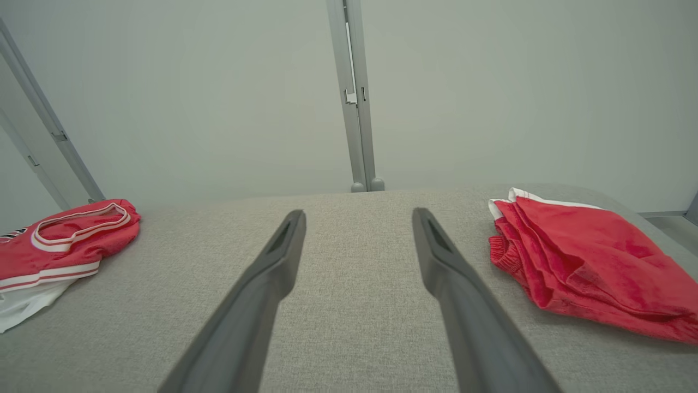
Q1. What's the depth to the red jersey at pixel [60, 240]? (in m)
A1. 0.348 meters

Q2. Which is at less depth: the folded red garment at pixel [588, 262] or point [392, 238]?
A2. the folded red garment at pixel [588, 262]

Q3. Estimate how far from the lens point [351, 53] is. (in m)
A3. 0.623 meters

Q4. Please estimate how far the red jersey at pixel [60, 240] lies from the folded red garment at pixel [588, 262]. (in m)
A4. 0.599 meters

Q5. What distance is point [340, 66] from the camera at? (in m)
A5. 0.633 meters

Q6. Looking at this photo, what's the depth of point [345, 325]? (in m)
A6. 0.243 meters

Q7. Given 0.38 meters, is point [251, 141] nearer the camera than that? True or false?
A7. false

